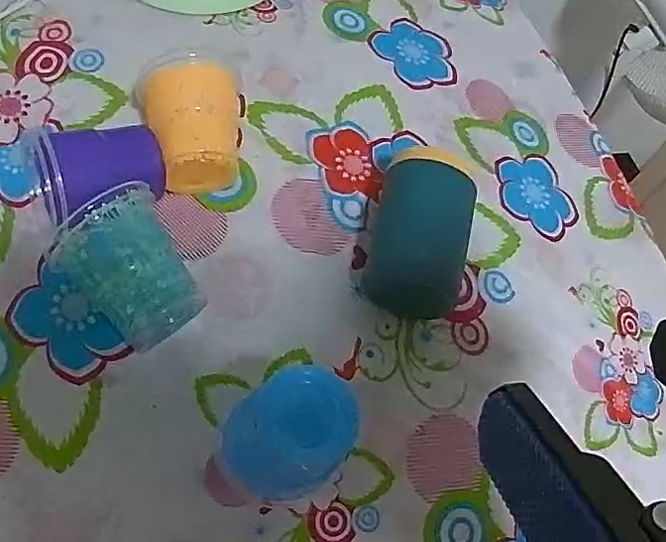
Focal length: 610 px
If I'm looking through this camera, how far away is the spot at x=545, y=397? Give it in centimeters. 41.7
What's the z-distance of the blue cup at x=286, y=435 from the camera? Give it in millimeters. 281
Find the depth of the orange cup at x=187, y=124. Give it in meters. 0.377
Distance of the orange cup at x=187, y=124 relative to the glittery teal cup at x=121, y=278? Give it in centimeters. 11.7
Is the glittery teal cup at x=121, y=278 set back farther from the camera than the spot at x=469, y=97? nope
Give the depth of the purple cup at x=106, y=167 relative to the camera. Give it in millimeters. 342
